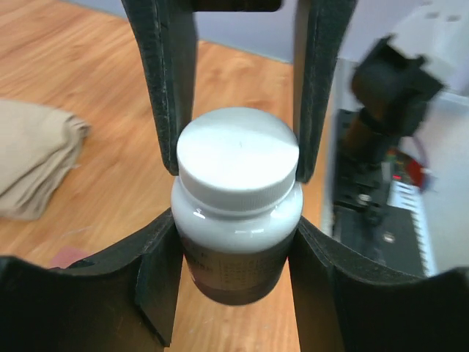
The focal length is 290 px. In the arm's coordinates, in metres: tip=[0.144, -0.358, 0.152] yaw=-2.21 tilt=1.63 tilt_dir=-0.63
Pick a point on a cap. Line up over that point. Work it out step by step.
Cap: pixel (238, 153)
Where the gripper would land: (217, 306)
Gap right in the image ≈ -0.008 m (measured parallel to the ground, though from here the point appears right of the landing spot)
Gap up in the image ≈ -0.026 m (measured parallel to the ground, though from here the point appears above the landing spot)
Image right, in the arm's axes = (cos(yaw), sin(yaw)) = (cos(-2.21), sin(-2.21)) = (-0.597, -0.803)
Image up, in the arm's axes = (-sin(yaw), cos(yaw)) = (0.803, -0.597)
Move = gap right × image right + gap up × image up = -0.008 × (-0.597, -0.803) + (-0.026) × (0.803, -0.597) = (-0.016, 0.022) m
Target = tip + move = (0.144, -0.358) + (-0.016, 0.022) = (0.128, -0.336) m
Length of the move = √((-0.016)² + 0.022²) = 0.027 m
Lined up before moving (within 0.02 m)? 0.027 ≥ 0.02, so no
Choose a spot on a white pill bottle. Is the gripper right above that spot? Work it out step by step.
White pill bottle: pixel (237, 194)
Where the gripper would land: (217, 306)
Gap right in the image ≈ -0.007 m (measured parallel to the ground, though from here the point appears right of the landing spot)
Gap up in the image ≈ -0.039 m (measured parallel to the ground, though from here the point appears above the landing spot)
Image right, in the arm's axes = (cos(yaw), sin(yaw)) = (cos(-2.21), sin(-2.21)) = (-0.597, -0.803)
Image up, in the arm's axes = (-sin(yaw), cos(yaw)) = (0.803, -0.597)
Move = gap right × image right + gap up × image up = -0.007 × (-0.597, -0.803) + (-0.039) × (0.803, -0.597) = (-0.027, 0.029) m
Target = tip + move = (0.144, -0.358) + (-0.027, 0.029) = (0.117, -0.329) m
Length of the move = √((-0.027)² + 0.029²) = 0.040 m
Lined up (within 0.02 m)? 0.040 ≥ 0.02, so no
